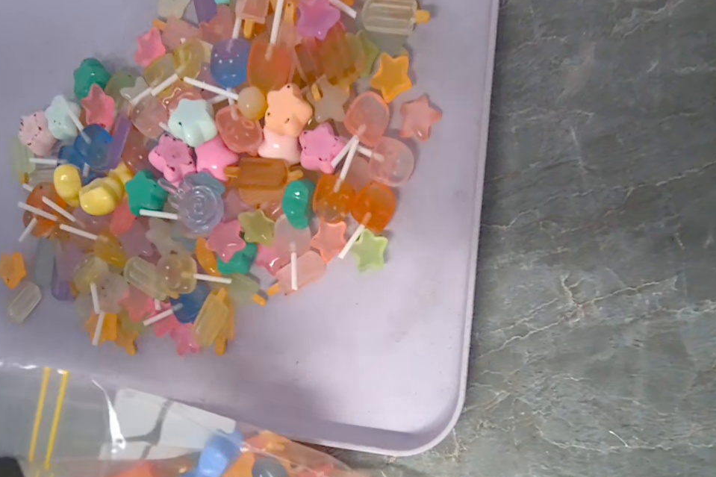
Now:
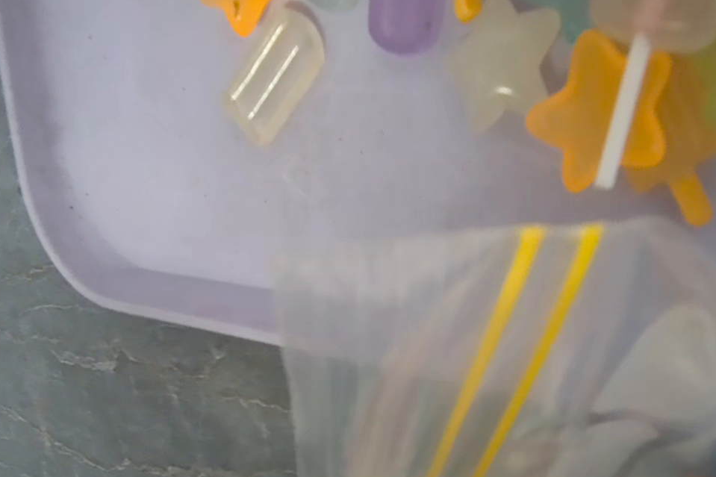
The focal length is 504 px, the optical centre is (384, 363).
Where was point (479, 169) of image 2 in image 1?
[85, 337]
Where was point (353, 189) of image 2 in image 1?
[48, 341]
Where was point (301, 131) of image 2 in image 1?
[31, 320]
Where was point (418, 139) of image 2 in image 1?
[68, 326]
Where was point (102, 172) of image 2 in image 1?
out of view
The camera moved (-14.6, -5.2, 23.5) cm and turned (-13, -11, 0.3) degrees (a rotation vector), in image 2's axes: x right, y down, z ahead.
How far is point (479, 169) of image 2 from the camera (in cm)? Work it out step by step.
Match in image 1: (85, 337)
Lens distortion: small, but non-square pixels can throw off triangulation
Estimated depth ≈ 10.3 cm
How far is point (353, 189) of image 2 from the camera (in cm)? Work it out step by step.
Match in image 1: (48, 341)
Lens distortion: small, but non-square pixels can throw off triangulation
Estimated depth ≈ 11.6 cm
